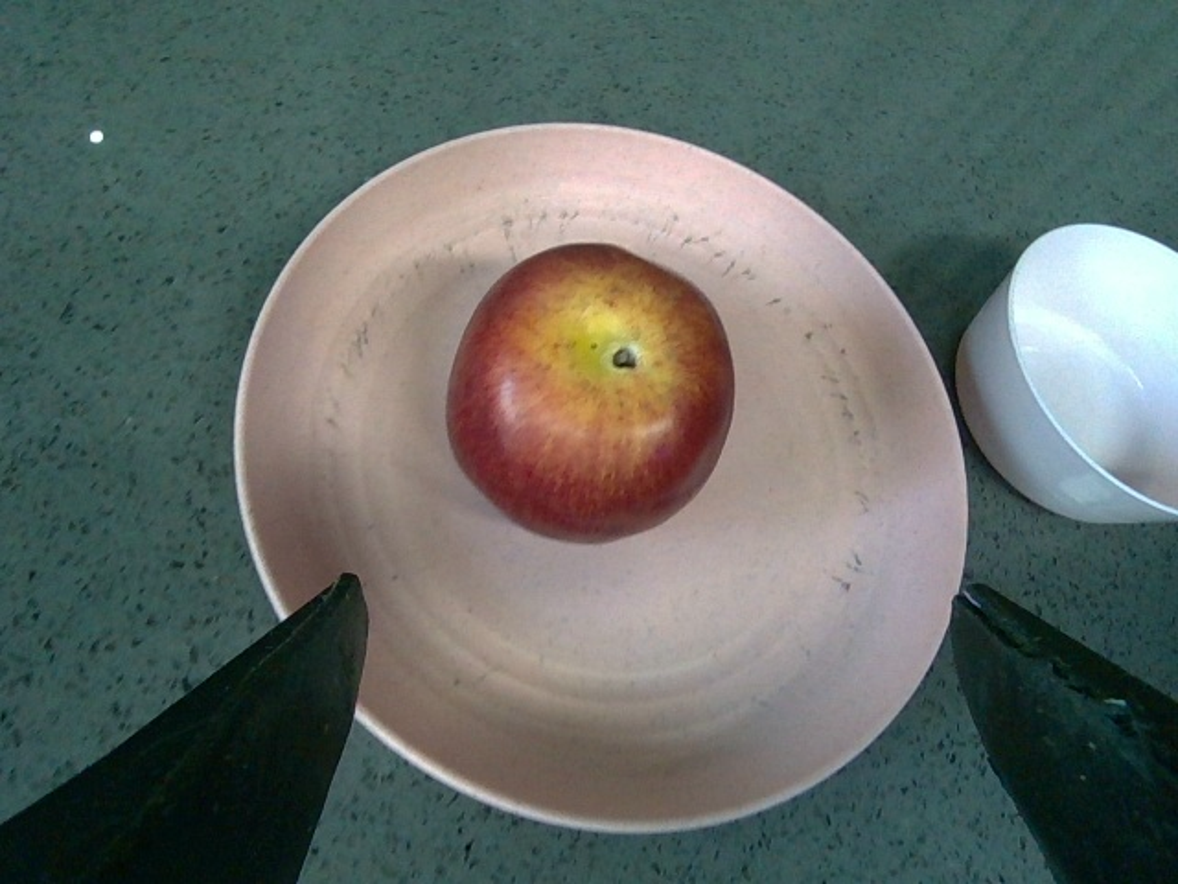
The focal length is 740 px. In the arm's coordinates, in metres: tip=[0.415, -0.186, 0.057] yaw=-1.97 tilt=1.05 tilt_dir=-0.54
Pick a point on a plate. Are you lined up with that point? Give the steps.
Plate: pixel (672, 676)
Going straight down, the gripper lands at: (509, 728)
Offset right in the image ≈ 0.048 m
Offset up in the image ≈ 0.017 m
Image right, in the arm's axes = (cos(yaw), sin(yaw)) = (cos(-1.97), sin(-1.97)) = (-0.389, -0.921)
Image up, in the arm's axes = (-sin(yaw), cos(yaw)) = (0.921, -0.389)
Move = offset right × image right + offset up × image up = 0.048 × (-0.389, -0.921) + 0.017 × (0.921, -0.389) = (-0.003, -0.051) m
Target = tip + move = (0.415, -0.186) + (-0.003, -0.051) = (0.412, -0.237) m
Distance to move = √((-0.003)² + (-0.051)²) = 0.051 m
Lined up (within 0.02 m)? 0.051 ≥ 0.02, so no
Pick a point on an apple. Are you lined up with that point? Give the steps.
Apple: pixel (591, 391)
Going straight down, the gripper lands at: (509, 728)
Offset right in the image ≈ 0.003 m
Offset up in the image ≈ 0.065 m
Image right, in the arm's axes = (cos(yaw), sin(yaw)) = (cos(-1.97), sin(-1.97)) = (-0.389, -0.921)
Image up, in the arm's axes = (-sin(yaw), cos(yaw)) = (0.921, -0.389)
Move = offset right × image right + offset up × image up = 0.003 × (-0.389, -0.921) + 0.065 × (0.921, -0.389) = (0.059, -0.028) m
Target = tip + move = (0.415, -0.186) + (0.059, -0.028) = (0.474, -0.214) m
Distance to move = √(0.059² + (-0.028)²) = 0.065 m
Lined up (within 0.02 m)? 0.065 ≥ 0.02, so no
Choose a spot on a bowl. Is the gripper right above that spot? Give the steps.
Bowl: pixel (1070, 350)
Going straight down, the gripper lands at: (509, 728)
Offset right in the image ≈ 0.226 m
Offset up in the image ≈ 0.161 m
Image right, in the arm's axes = (cos(yaw), sin(yaw)) = (cos(-1.97), sin(-1.97)) = (-0.389, -0.921)
Image up, in the arm's axes = (-sin(yaw), cos(yaw)) = (0.921, -0.389)
Move = offset right × image right + offset up × image up = 0.226 × (-0.389, -0.921) + 0.161 × (0.921, -0.389) = (0.060, -0.271) m
Target = tip + move = (0.415, -0.186) + (0.060, -0.271) = (0.475, -0.457) m
Distance to move = √(0.060² + (-0.271)²) = 0.278 m
Lined up (within 0.02 m)? 0.278 ≥ 0.02, so no
